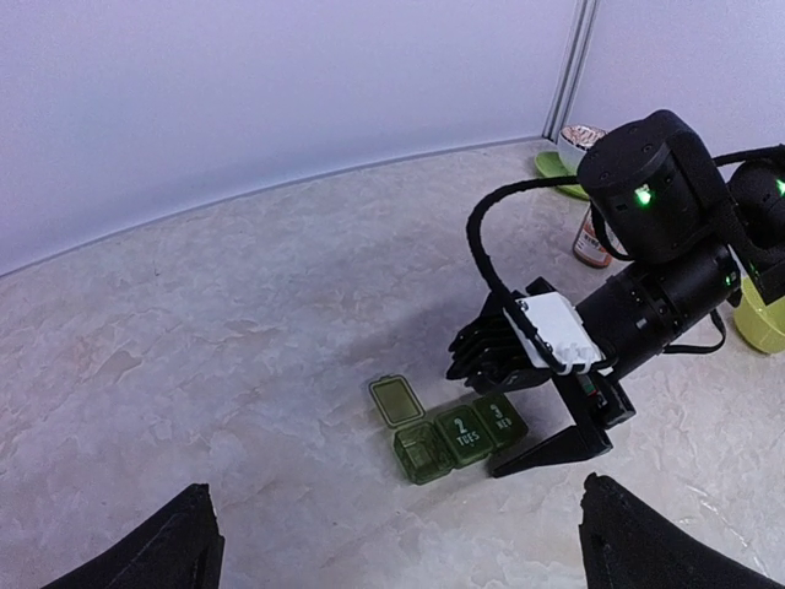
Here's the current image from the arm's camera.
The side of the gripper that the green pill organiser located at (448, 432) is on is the right.
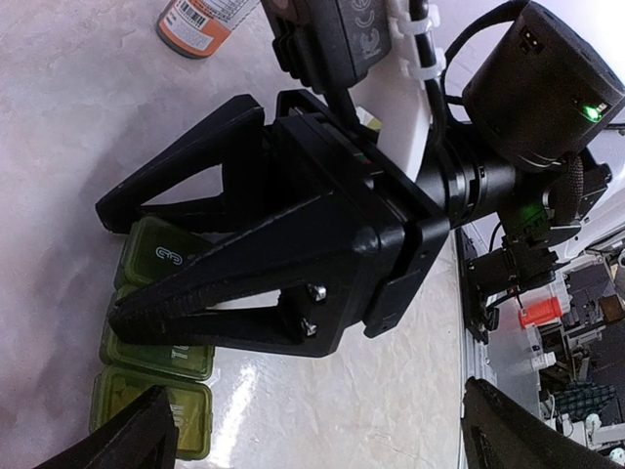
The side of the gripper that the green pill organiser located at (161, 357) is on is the left.
